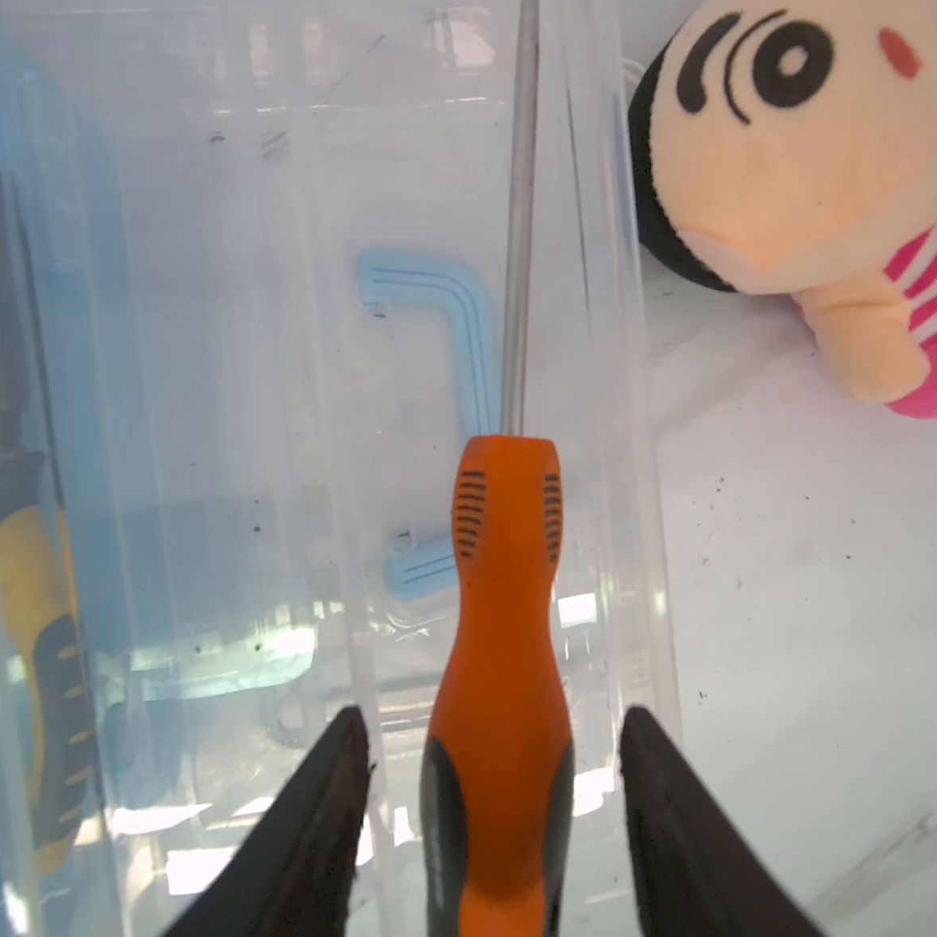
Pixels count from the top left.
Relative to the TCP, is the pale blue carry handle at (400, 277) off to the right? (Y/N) N
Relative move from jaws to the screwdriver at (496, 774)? 0.2 centimeters right, 0.6 centimeters down and 0.1 centimeters back, gripper frame.
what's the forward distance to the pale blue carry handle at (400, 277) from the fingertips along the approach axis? 16.7 centimeters more.
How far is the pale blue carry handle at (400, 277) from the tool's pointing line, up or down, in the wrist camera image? 4.2 centimeters up in the tool frame.
